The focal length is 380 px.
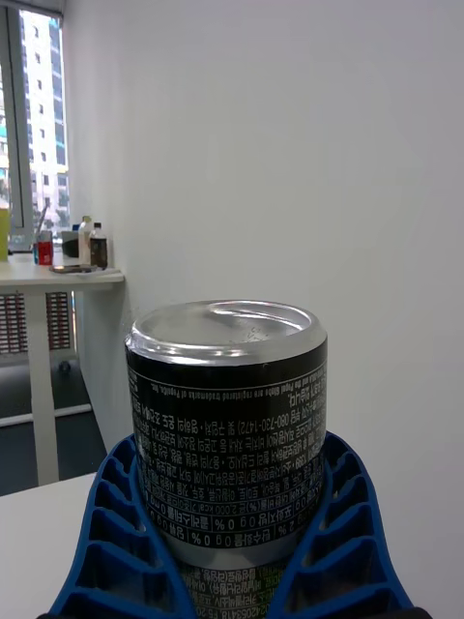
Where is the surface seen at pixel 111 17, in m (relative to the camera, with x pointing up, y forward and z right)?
(1.048, 1.335, -0.414)

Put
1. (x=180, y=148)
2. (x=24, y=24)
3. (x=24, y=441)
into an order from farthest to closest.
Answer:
(x=24, y=24) > (x=24, y=441) > (x=180, y=148)

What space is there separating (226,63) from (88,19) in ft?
5.34

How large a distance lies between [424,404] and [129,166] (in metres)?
1.16

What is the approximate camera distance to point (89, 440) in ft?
7.56

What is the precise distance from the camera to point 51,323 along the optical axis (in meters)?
3.26

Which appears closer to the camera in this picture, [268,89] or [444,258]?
[444,258]

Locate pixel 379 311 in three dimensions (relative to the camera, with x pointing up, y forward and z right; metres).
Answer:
(0.001, 0.375, 0.150)

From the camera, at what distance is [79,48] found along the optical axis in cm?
205.1

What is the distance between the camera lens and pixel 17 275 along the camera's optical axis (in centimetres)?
133.7

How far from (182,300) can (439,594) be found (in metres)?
0.67

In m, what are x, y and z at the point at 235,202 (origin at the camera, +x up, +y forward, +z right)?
(0.179, 0.622, 0.012)

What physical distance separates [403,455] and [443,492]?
44 millimetres

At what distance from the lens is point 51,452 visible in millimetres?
1488

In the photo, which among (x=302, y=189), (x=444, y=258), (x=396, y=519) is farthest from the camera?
(x=302, y=189)

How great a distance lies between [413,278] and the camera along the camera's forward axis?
1.114 feet

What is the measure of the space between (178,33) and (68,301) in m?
2.81

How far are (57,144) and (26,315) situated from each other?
2.06 metres

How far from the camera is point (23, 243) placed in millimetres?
2916

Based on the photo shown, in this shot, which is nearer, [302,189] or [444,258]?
[444,258]

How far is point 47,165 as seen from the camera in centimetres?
286.2

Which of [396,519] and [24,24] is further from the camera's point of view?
[24,24]

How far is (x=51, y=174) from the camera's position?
288.0 cm
